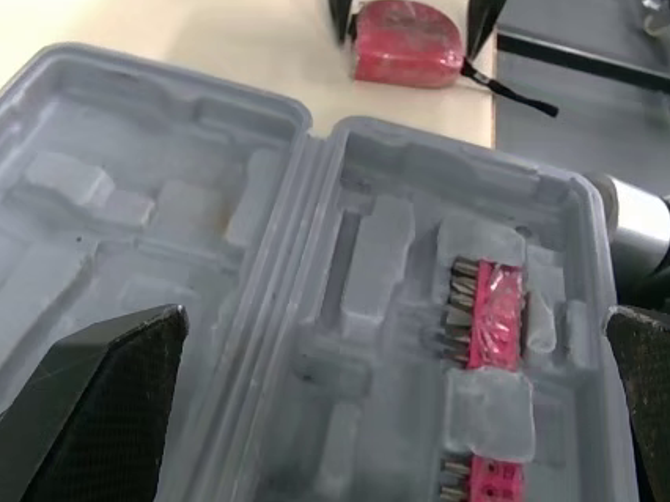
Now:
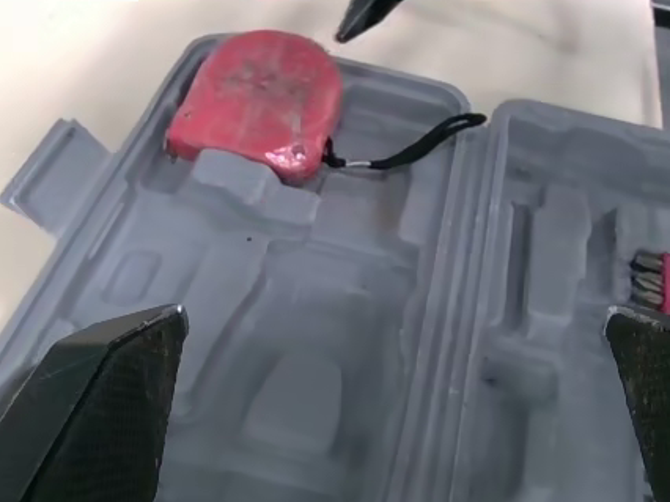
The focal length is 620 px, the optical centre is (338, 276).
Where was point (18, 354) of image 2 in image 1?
out of view
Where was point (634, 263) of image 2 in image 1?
[453, 269]
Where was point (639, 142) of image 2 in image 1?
[470, 159]
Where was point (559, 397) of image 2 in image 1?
[367, 392]
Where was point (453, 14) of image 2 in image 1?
[315, 34]
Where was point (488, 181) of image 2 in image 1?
[318, 190]
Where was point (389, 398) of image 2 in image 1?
[200, 394]
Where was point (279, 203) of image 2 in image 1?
[111, 205]
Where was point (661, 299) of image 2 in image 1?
[472, 302]
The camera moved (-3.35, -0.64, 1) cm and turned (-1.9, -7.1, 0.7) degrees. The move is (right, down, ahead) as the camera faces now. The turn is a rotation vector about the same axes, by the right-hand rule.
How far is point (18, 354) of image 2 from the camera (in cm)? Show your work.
In image 1: out of view, so can't triangulate
Depth ≈ 18.1 cm
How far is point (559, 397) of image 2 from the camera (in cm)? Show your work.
In image 1: (367, 392)
Lens distortion: small
Corrected for the turn = (367, 392) rotated by (1.9, 7.1, -0.7) degrees = (446, 371)
Disparity in x = 446 − 559 = -113 px
Pixels from centre = 446 − 338 = 108 px
Depth = (focal length × move right − pixels from centre × move ahead) / disparity = (620 × (-3.35) − 108 × 1) / (-113) = (-2077 − 108) / (-113) = -2185 / (-113) = 19.3 cm
